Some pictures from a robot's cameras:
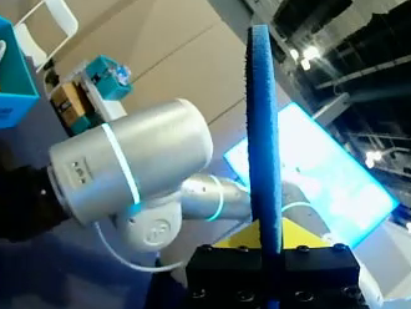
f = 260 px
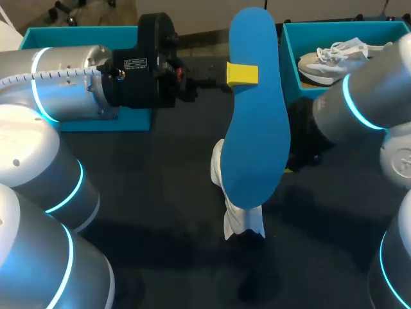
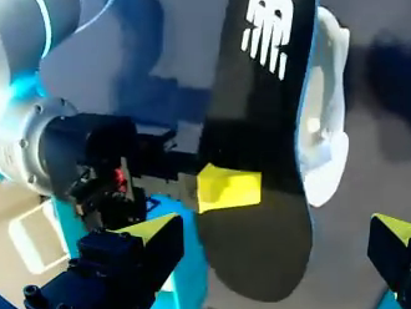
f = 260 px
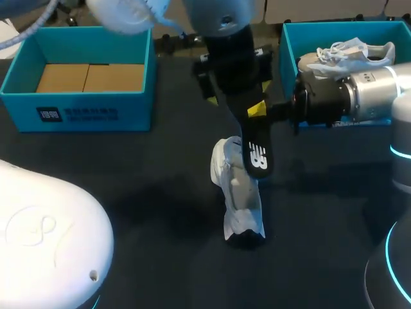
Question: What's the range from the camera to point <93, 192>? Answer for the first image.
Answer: 0.25 m

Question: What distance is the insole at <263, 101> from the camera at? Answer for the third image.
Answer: 0.15 m

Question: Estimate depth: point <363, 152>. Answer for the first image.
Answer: 7.23 m

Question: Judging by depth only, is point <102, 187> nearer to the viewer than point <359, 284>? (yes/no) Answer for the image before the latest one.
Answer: yes

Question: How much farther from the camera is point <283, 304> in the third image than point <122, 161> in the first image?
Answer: 0.27 m

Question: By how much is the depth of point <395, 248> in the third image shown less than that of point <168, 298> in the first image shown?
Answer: 0.83 m

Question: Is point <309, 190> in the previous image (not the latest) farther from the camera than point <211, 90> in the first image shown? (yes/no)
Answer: no

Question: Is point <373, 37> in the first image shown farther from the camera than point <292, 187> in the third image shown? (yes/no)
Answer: yes

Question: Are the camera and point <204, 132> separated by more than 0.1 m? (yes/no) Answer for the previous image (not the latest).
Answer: yes

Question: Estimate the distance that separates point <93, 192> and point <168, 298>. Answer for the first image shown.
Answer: 0.82 m

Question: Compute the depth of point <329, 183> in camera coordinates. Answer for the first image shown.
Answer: 1.45 m

